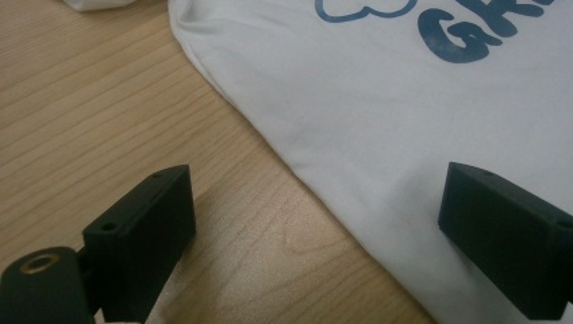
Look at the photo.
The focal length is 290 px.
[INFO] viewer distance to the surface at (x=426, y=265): 9.6cm
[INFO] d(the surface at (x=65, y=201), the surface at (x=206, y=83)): 7.1cm
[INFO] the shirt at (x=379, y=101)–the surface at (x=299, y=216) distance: 6.1cm
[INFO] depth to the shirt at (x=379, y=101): 12.6cm
